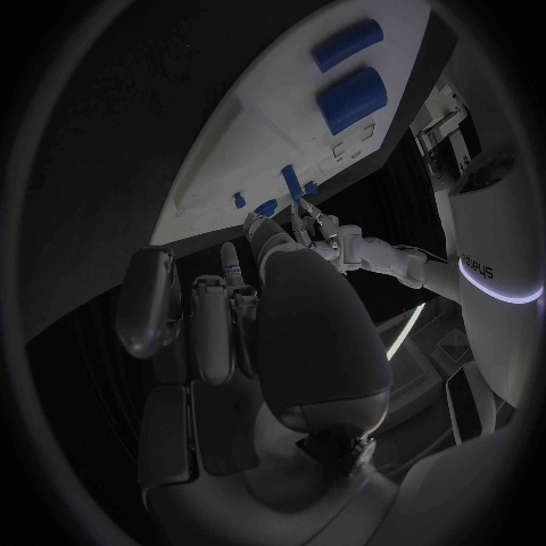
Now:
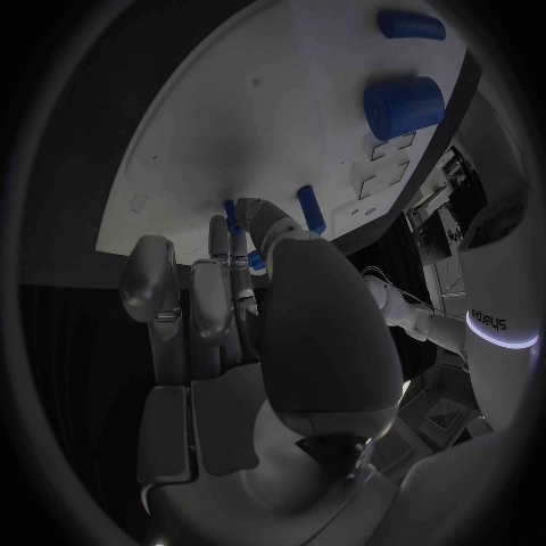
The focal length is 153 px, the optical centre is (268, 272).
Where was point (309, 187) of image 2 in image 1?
[290, 165]
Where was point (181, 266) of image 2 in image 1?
[207, 232]
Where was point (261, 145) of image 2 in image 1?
[249, 165]
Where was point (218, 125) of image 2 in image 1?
[224, 171]
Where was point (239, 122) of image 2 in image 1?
[234, 164]
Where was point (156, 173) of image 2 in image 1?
[194, 201]
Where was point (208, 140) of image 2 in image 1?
[220, 178]
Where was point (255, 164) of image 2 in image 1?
[248, 173]
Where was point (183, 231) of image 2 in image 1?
[209, 213]
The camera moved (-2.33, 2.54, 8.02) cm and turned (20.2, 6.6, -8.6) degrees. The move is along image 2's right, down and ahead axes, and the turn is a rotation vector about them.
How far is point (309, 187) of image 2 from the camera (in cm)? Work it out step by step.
Match in image 1: (290, 165)
Lens distortion: too large to triangulate
Depth ~ 13.1 cm
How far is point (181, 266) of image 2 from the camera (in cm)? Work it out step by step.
Match in image 1: (207, 232)
Lens distortion: too large to triangulate
Depth ~ 21.9 cm
